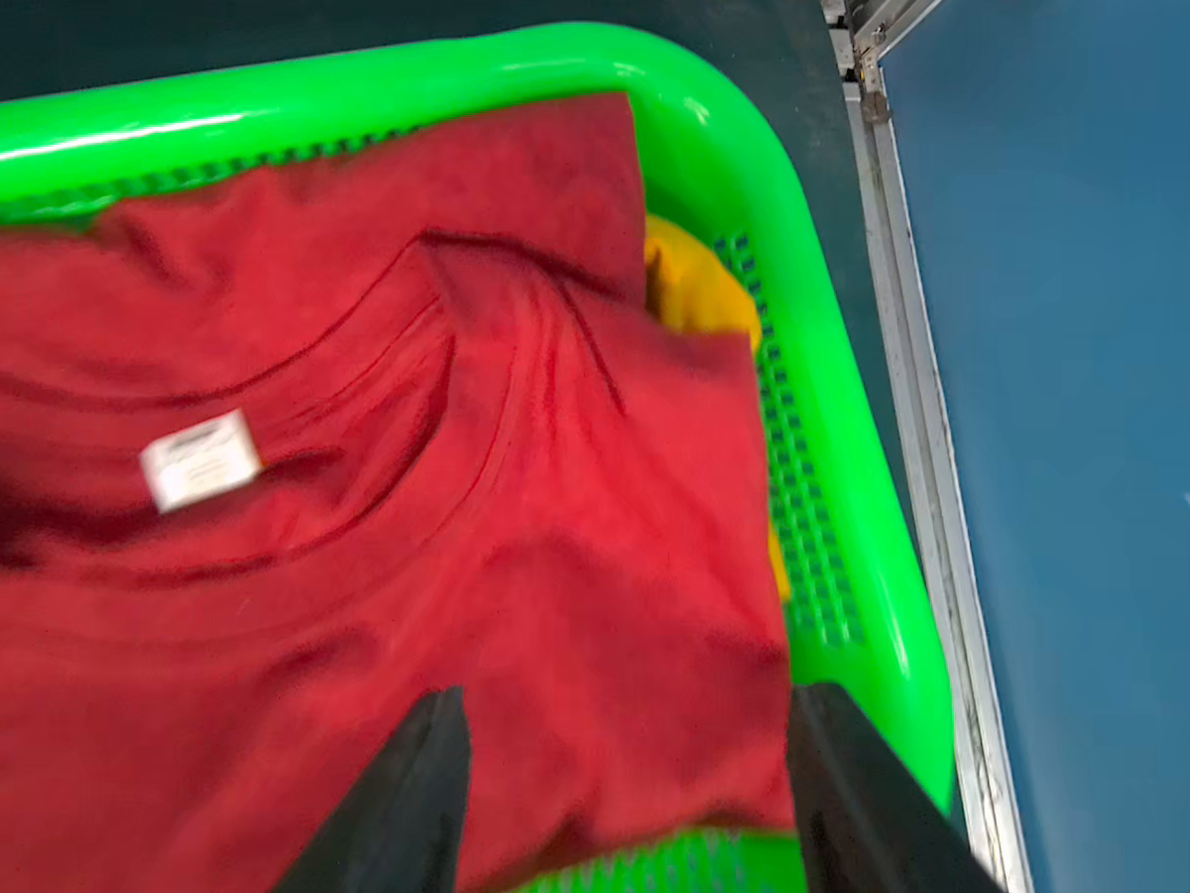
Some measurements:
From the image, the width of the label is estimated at 20 millimeters.
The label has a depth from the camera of 193 millimeters.
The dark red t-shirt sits 179 millimeters from the camera.
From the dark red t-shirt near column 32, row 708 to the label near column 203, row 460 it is 73 millimeters.
